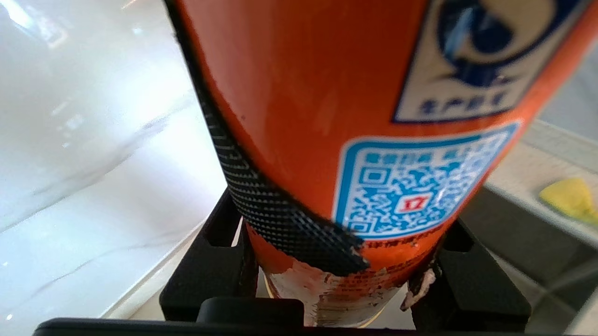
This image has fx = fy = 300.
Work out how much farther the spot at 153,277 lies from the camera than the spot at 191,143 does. 9.1 cm behind.
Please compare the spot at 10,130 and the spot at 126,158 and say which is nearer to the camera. The spot at 10,130, by the look of it.
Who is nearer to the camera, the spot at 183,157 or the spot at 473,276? The spot at 473,276 is in front.
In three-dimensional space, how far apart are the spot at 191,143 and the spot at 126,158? They're about 9.3 cm apart.
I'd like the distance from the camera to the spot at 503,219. Looks like 56.1 cm.
